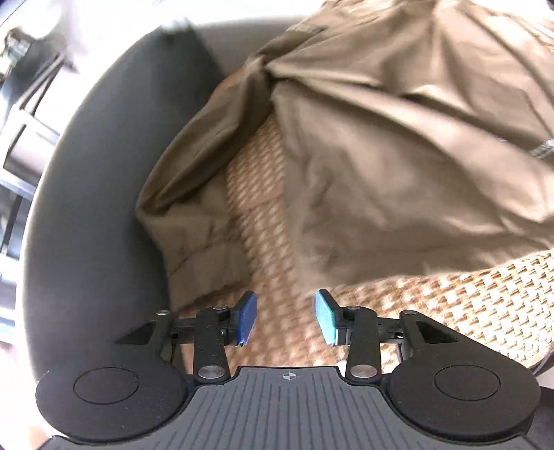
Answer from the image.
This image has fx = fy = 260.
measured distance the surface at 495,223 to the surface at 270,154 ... 27.3 centimeters
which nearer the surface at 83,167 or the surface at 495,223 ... The surface at 495,223
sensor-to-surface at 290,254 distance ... 26.5 centimeters
